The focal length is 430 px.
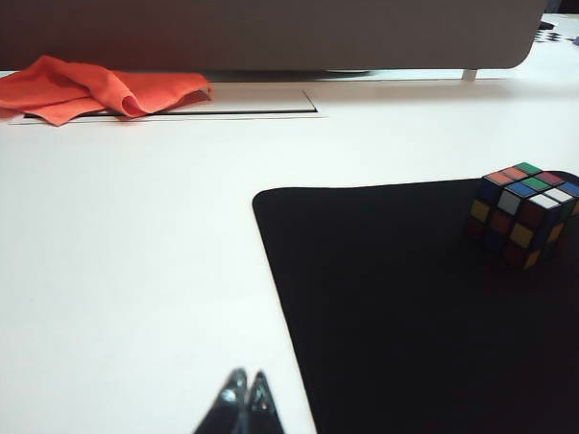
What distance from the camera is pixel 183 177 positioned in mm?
443

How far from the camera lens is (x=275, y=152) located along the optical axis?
50.2 cm

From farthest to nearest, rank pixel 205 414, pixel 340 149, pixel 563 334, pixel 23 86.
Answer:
pixel 23 86 → pixel 340 149 → pixel 563 334 → pixel 205 414

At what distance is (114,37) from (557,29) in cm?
125.8

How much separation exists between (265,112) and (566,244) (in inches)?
15.41

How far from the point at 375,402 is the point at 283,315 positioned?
3.22 inches

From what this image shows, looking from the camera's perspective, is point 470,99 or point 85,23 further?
point 470,99

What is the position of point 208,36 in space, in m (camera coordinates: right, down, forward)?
(-0.119, -0.268, 0.647)

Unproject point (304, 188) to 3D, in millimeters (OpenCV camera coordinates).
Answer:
(15, -28, 432)

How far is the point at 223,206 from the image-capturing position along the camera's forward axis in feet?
1.316

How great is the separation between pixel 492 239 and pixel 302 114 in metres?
0.332

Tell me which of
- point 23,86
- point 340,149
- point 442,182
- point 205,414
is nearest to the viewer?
point 205,414

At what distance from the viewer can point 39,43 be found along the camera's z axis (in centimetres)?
61.2

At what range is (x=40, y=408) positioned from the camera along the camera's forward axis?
0.763 feet

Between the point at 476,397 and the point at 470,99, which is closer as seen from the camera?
the point at 476,397

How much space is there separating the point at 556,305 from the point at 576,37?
1.147 metres

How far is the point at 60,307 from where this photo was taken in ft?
0.956

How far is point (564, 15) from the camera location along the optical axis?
150.7 centimetres

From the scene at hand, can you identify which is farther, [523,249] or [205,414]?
[523,249]

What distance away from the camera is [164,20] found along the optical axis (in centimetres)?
62.3

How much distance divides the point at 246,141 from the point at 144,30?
0.257m

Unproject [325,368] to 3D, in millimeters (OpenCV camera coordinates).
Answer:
(22, 90, 259)

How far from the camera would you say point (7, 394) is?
0.238 metres
